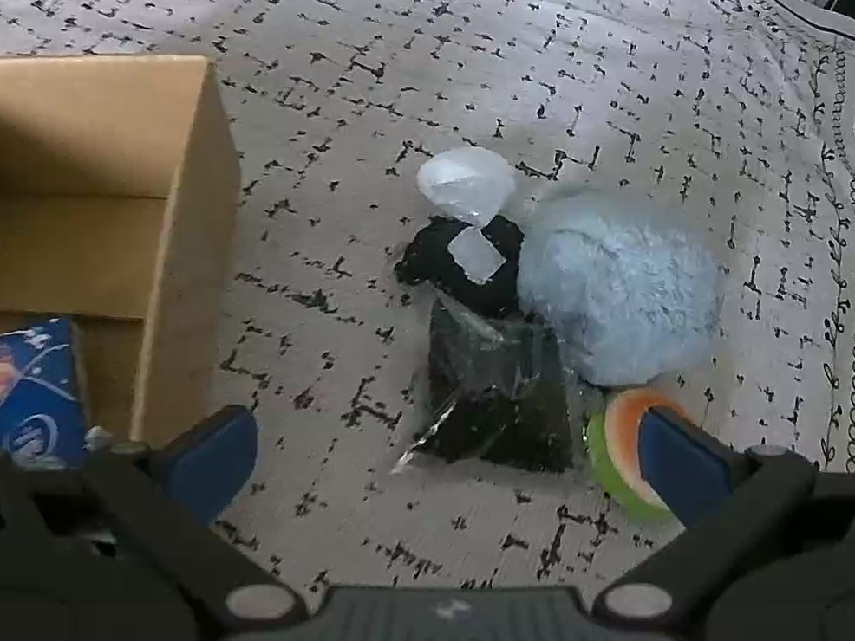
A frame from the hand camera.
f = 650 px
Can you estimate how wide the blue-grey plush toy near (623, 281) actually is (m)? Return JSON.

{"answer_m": 0.088}

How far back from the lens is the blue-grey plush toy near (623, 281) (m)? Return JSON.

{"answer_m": 0.241}

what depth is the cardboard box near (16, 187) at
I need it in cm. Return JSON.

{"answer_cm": 27.5}

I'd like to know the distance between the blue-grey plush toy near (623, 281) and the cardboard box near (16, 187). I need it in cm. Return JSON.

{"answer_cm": 29.3}

